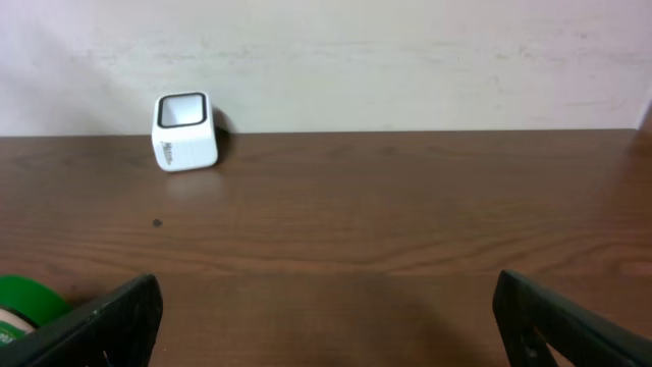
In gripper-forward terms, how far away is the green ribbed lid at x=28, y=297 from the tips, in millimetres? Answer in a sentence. The forward offset of the green ribbed lid at x=28, y=297 from the gripper's fingertips along the approach axis is 103 millimetres.
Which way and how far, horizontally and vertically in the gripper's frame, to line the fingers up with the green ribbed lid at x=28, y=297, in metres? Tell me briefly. You'd move 0.208 metres to the left and 0.098 metres down.
